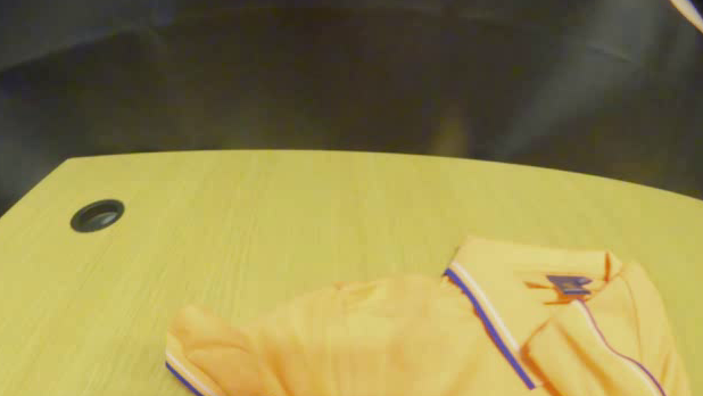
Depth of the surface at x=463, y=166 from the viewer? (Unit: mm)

Depth: 407mm.

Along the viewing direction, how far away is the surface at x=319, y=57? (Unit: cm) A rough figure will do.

37cm, roughly.

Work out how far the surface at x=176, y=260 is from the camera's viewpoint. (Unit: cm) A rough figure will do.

23cm from the camera.

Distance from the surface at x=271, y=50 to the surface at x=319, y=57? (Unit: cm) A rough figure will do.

That's roughly 5cm.

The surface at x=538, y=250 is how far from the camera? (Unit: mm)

About 260mm from the camera.

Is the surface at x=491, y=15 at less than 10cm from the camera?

nope

